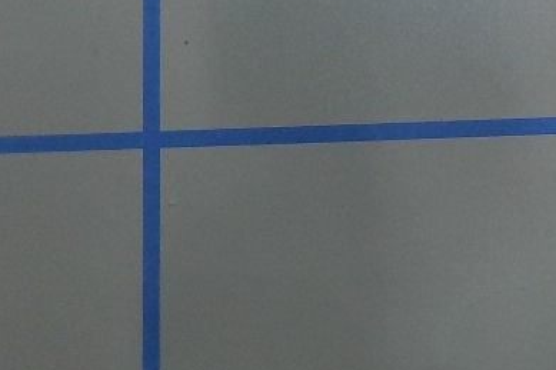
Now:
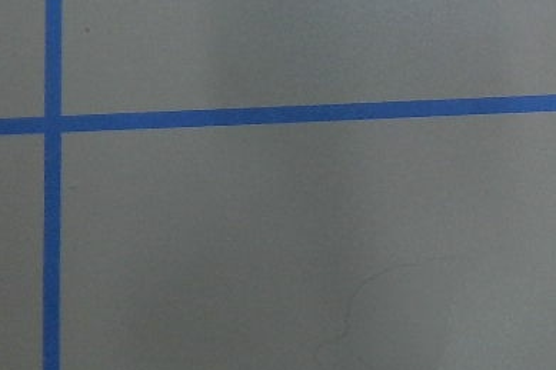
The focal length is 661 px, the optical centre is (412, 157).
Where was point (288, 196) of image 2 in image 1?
[392, 216]
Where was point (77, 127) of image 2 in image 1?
[177, 143]
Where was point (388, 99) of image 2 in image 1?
[495, 116]
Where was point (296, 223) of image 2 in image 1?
[401, 244]
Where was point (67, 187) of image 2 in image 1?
[167, 205]
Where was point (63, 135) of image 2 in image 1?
[163, 150]
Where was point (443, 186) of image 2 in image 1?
[553, 207]
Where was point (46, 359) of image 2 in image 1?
out of view
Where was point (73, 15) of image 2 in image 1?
[172, 27]
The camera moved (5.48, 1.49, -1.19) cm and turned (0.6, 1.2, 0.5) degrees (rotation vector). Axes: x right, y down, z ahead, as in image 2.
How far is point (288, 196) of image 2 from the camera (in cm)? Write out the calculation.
Same point in image 1: (392, 216)
Lens distortion: small
Without the rotation = (392, 216) rotated by (-0.6, -1.2, -0.5) degrees = (379, 223)
Parallax in x = 379 - 288 = 91 px
Pixels from centre = 379 - 412 = -33 px
Depth = (focal length * move right - pixels from centre * move ahead) / parallax = (661 * 5.48 - (-33) * (-1.19)) / 91 = (3622.28 - 39.27) / 91 = 3583.01 / 91 = 39.4 cm
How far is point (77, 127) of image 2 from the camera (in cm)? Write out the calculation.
Same point in image 1: (177, 143)
Lens distortion: small
Without the rotation = (177, 143) rotated by (-0.6, -1.2, -0.5) degrees = (161, 152)
Parallax in x = 161 - 77 = 84 px
Pixels from centre = 161 - 412 = -251 px
Depth = (focal length * move right - pixels from centre * move ahead) / parallax = (661 * 5.48 - (-251) * (-1.19)) / 84 = (3622.28 - 298.69) / 84 = 3323.59 / 84 = 39.6 cm
